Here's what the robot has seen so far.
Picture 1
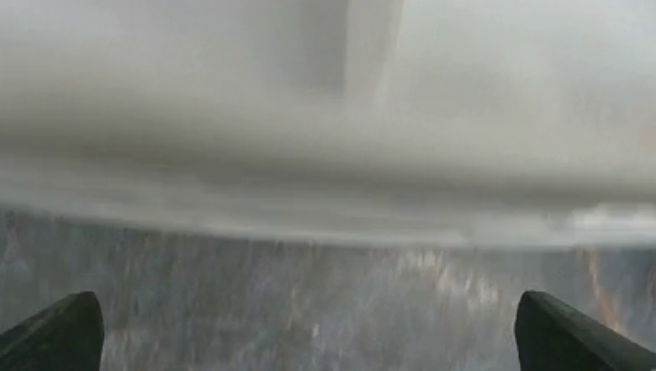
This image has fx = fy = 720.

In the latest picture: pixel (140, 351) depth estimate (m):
0.283
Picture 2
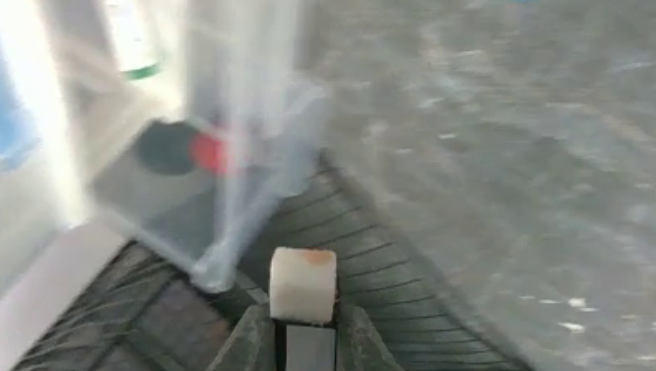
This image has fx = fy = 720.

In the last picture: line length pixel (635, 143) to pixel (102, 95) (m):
0.227
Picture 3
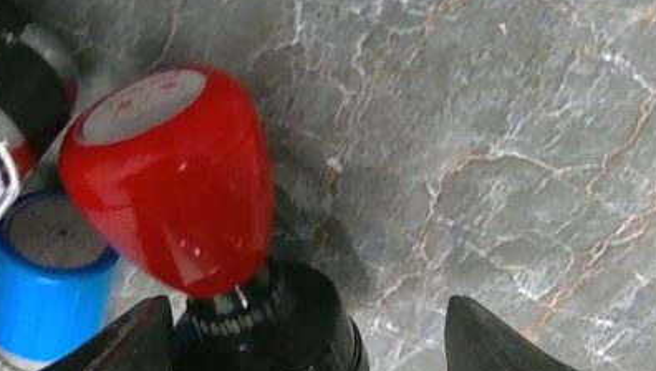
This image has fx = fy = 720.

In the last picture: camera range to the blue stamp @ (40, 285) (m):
0.144
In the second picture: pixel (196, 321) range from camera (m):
0.661
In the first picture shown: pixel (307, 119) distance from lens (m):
0.079
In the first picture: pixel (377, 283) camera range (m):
0.300
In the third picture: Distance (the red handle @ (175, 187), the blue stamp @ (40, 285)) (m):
0.050
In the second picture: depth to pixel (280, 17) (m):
0.198
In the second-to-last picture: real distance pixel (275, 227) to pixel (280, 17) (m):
0.316
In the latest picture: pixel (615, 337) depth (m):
0.164
